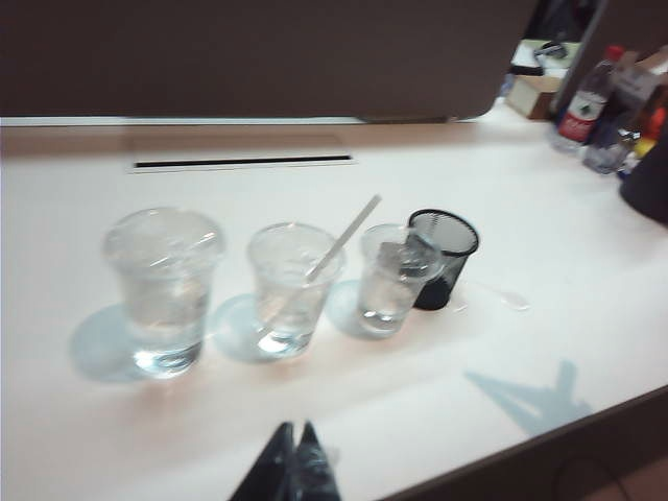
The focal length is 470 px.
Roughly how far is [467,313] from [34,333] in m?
0.494

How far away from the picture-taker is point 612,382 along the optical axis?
57.9 cm

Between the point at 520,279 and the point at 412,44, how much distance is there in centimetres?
51.0

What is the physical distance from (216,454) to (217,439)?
0.014 metres

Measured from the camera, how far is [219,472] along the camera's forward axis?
40.7 cm

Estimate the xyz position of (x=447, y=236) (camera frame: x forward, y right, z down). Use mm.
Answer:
(608, 134, -20)

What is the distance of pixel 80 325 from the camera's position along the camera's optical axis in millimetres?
496

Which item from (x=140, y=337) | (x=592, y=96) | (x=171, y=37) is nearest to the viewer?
(x=140, y=337)

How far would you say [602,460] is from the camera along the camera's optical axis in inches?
54.11

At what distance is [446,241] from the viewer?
60.6 centimetres

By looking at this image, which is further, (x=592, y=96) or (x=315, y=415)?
(x=592, y=96)

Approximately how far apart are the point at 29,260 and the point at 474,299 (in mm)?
553

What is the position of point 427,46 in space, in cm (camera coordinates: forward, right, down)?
(93.9, 16.7, -40.5)

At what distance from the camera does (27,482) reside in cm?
37.1

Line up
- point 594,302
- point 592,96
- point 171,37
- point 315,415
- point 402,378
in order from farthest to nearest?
point 592,96 > point 171,37 > point 594,302 > point 402,378 > point 315,415

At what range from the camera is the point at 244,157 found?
2.690 feet

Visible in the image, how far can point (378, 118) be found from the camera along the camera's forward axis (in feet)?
3.330

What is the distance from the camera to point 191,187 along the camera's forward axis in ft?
2.368

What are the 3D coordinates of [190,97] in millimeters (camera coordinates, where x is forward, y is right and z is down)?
(824, -264, -267)

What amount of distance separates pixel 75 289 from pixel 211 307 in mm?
148

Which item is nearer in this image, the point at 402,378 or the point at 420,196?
the point at 402,378

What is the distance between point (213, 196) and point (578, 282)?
57.1 centimetres

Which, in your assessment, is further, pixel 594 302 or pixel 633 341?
pixel 594 302
